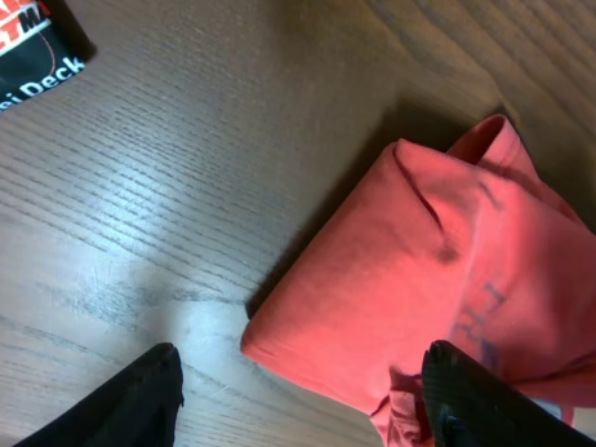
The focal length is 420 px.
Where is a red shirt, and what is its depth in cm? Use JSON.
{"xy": [454, 279], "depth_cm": 23.2}
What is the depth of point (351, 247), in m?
0.23
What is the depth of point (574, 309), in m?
0.25
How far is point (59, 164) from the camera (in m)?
0.23
